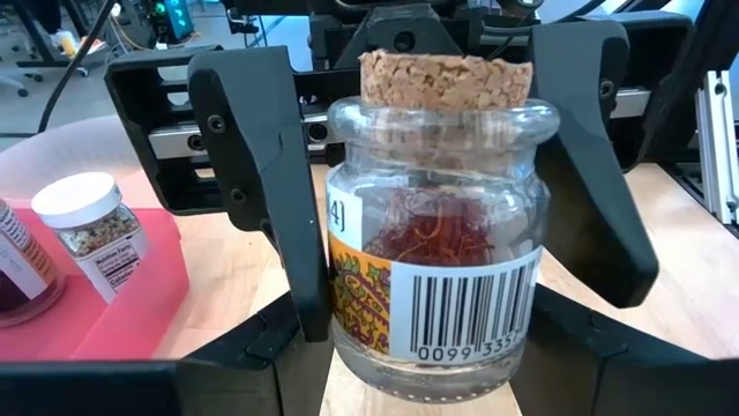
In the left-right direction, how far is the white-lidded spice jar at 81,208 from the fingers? Left by 18.4 cm
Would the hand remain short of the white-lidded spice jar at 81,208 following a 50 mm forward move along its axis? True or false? True
